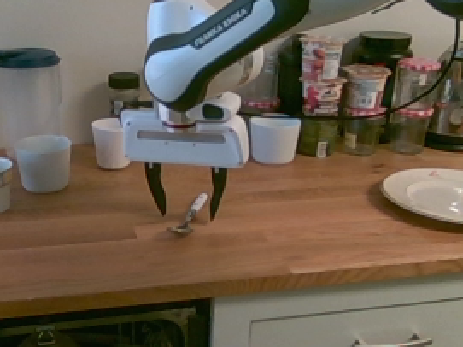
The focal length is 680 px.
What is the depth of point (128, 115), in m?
1.066
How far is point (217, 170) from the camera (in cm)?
105.2
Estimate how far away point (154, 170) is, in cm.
109.4
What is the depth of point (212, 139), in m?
1.026
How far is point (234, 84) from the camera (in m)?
0.910
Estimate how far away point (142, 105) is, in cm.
105.4
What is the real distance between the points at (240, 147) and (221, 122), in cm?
4.8
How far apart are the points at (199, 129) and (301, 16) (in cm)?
30.9
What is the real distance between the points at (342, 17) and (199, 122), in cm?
30.2
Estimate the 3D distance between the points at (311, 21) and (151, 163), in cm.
40.5
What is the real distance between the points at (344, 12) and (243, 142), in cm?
30.2
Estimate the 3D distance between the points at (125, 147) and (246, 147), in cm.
19.3
